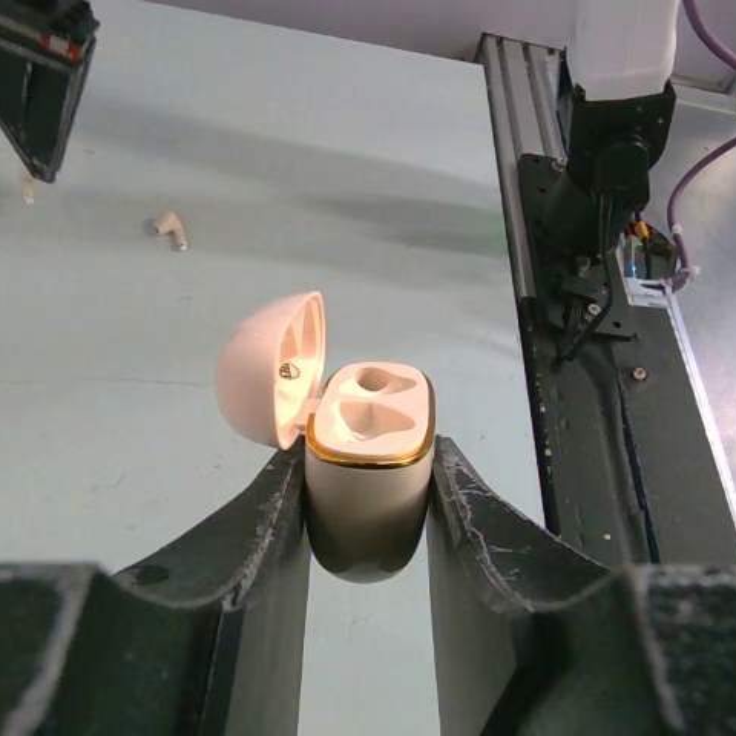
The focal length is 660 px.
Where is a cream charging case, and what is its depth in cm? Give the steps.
Position in the image: (361, 414)
Opposite edges: (265, 305), (418, 539)
Size in the image = sqrt((418 - 265)^2 + (539 - 305)^2) = 280 px
Real size: about 5.0 cm
Distance = focal length * real size / size in the image = 660 * 5.0 / 280 = 11.8 cm
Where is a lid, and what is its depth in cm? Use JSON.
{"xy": [270, 359], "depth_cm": 10.8}
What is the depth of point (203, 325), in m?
0.424
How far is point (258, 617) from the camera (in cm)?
7.7
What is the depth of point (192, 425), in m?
0.382
